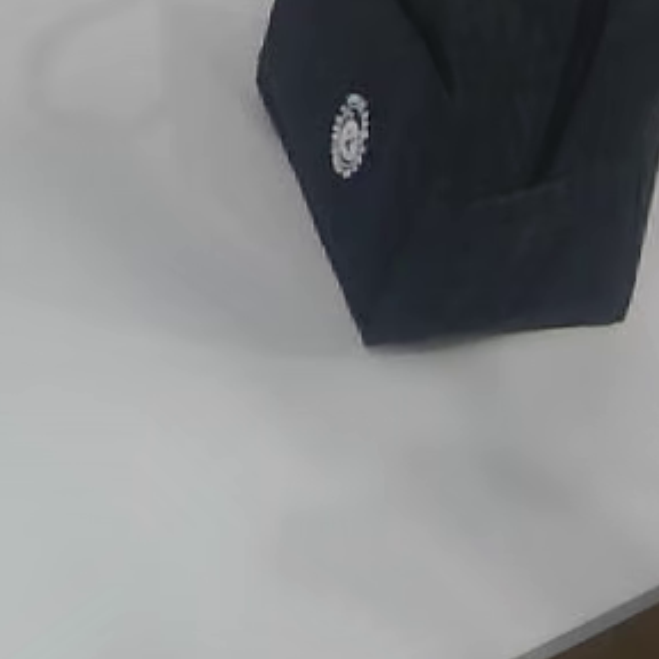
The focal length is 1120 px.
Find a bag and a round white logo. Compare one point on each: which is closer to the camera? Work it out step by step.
Bag: at (470, 101), depth ≈ 39.2 cm
Round white logo: at (353, 117), depth ≈ 46.6 cm
Depths: 39.2 < 46.6
Closer: bag
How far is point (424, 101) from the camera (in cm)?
40.6
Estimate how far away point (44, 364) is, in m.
0.48
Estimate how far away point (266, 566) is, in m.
0.42
